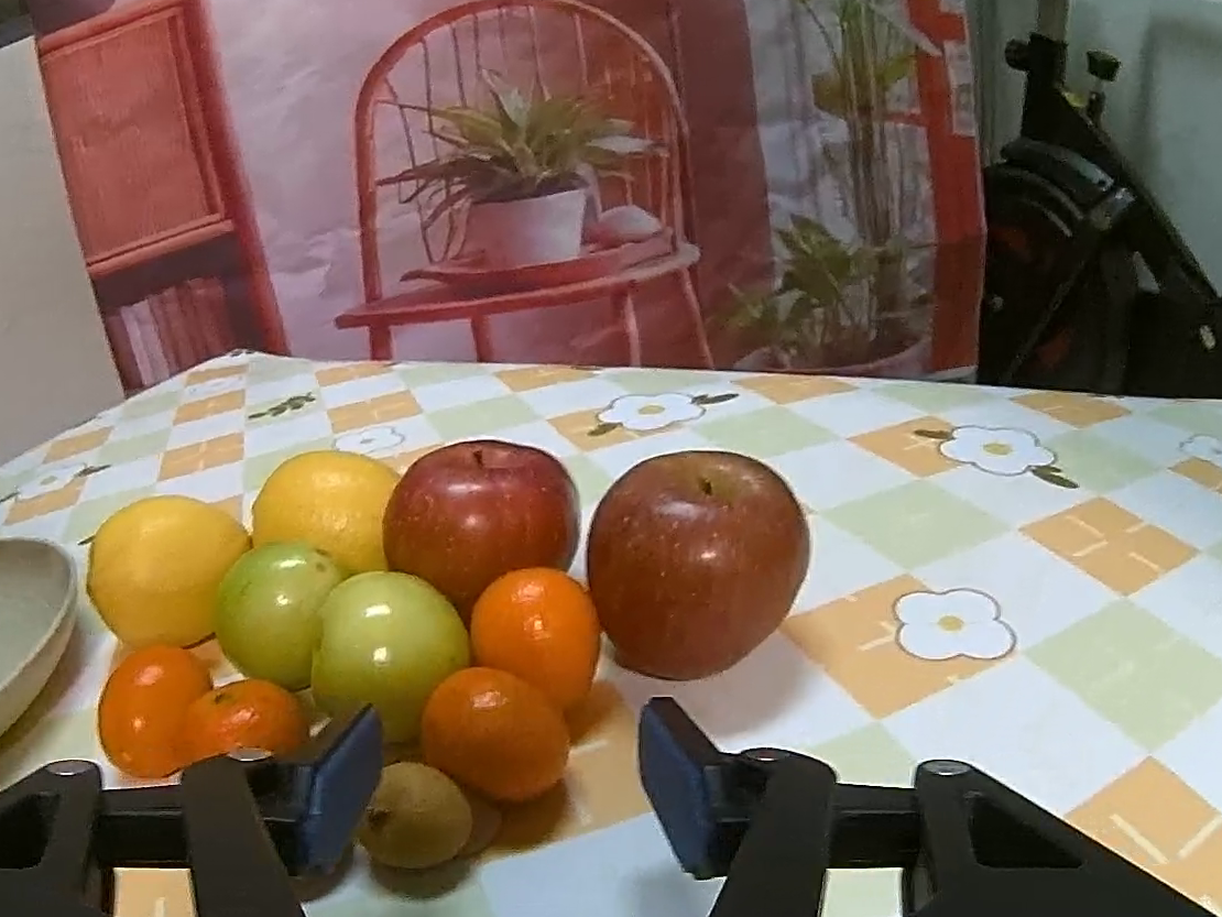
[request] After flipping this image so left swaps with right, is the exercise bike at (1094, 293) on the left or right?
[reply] left
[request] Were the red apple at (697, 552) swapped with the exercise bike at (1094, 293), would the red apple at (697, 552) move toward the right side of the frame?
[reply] yes
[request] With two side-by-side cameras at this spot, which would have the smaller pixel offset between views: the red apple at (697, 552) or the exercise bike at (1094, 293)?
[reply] the exercise bike
